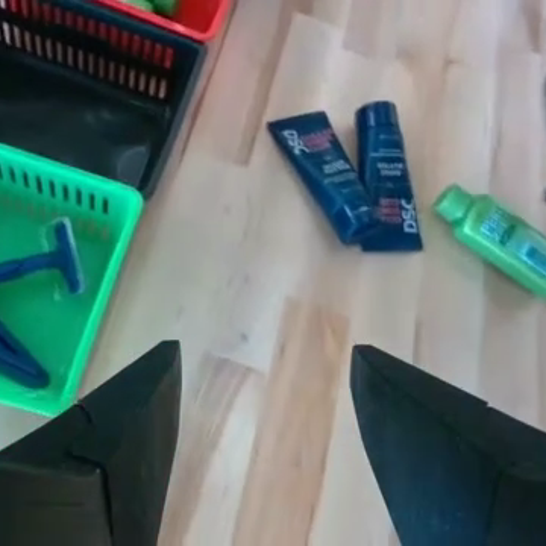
direction to move the barcode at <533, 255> to reach the dark blue tube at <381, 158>, left or right: left
To bring the bright green bottle to the horizontal middle of the image, push it to the left.
Seen from the camera, the offset of the barcode at <533, 255> from the black basket at <55, 76> is 0.317 meters right, 0.118 meters down and 0.003 meters forward.
The way the dark blue tube must go, vertically in the frame, to land at the barcode is down.
Vertical direction in the photo, the black basket at <55, 76> to the bright green bottle: down.
